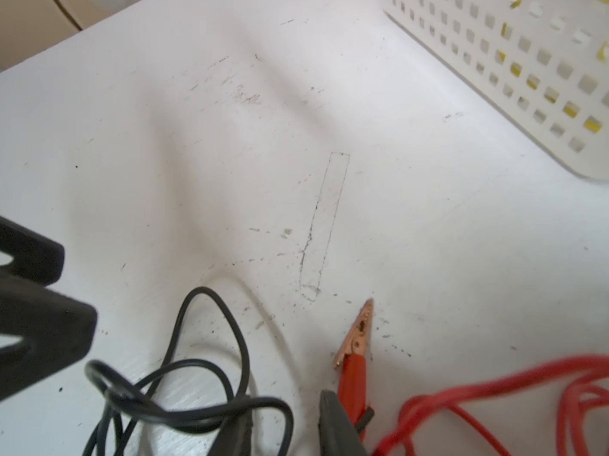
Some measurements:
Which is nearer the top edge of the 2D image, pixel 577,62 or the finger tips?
pixel 577,62
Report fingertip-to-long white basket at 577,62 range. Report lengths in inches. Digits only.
6.5
